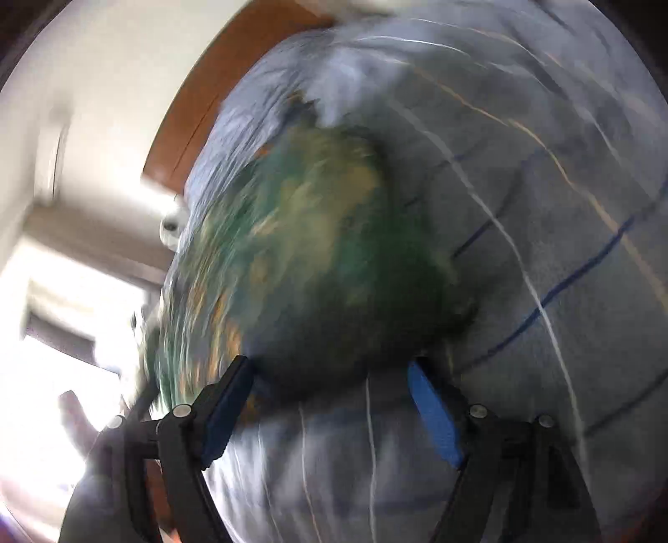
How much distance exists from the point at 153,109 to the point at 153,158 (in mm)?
405

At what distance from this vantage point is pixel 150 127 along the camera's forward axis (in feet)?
4.288

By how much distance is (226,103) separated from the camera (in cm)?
114.4

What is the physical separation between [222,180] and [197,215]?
1.008ft

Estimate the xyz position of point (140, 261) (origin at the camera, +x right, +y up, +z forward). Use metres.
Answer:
(-1.778, 0.259, 1.918)

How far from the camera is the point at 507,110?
8.3cm

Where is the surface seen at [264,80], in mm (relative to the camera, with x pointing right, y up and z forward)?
(-334, 1060, 954)

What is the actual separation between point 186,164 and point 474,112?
2013mm

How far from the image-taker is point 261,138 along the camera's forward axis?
0.565 meters

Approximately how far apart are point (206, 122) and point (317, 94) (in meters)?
1.516

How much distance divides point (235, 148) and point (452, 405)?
128.8 centimetres

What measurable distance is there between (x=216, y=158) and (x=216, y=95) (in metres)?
0.512

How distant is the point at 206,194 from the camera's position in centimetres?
106.1

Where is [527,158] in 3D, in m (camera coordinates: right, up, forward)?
(0.083, 0.054, 0.073)

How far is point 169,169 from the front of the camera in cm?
153.2

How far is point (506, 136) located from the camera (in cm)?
8.4

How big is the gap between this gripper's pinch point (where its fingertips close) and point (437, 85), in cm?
20.1

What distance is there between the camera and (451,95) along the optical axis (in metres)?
0.119

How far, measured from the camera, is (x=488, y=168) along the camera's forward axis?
3.63 inches
